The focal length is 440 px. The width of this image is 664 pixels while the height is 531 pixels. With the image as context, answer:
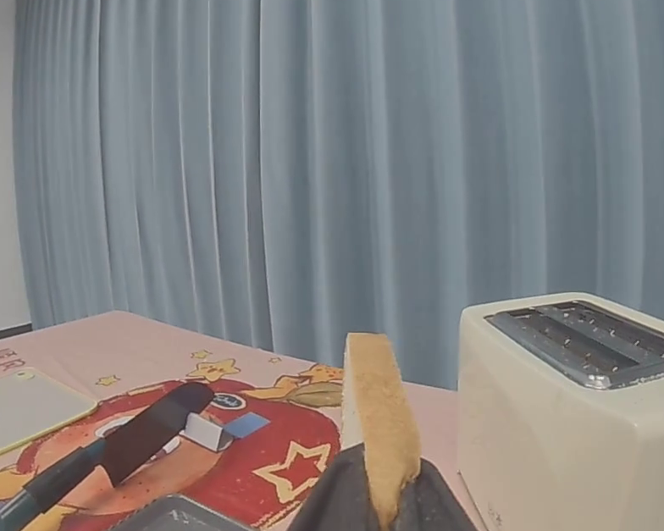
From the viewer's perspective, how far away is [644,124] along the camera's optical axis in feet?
2.30

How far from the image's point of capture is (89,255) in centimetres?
232.9

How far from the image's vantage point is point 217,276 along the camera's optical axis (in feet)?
5.26

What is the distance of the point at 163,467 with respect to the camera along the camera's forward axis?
42.6 cm

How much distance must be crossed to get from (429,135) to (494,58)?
0.787 feet

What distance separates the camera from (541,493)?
215mm

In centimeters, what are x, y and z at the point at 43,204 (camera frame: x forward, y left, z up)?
(276.1, 199.3, 38.5)

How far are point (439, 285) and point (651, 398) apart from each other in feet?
3.01

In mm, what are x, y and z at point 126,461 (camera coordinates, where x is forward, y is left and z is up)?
(399, 202, -191)

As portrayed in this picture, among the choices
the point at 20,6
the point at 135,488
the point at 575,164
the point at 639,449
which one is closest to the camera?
the point at 639,449

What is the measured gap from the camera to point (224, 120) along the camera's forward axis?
1.43 metres

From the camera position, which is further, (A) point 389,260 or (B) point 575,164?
(A) point 389,260

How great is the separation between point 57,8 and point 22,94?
88.8 cm

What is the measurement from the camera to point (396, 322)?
3.776 ft

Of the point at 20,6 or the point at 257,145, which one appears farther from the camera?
the point at 20,6

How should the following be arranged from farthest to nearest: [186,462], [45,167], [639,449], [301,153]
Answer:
[45,167], [301,153], [186,462], [639,449]

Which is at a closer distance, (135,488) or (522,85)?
(135,488)

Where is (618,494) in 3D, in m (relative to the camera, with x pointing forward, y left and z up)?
(0.163, -0.127, -0.107)

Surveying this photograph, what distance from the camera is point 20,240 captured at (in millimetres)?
3271

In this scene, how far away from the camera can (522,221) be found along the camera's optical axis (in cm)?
91.3

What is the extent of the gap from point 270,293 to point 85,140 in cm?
158.8

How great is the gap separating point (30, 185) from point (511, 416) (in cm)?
361.6

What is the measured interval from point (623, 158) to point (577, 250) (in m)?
0.22
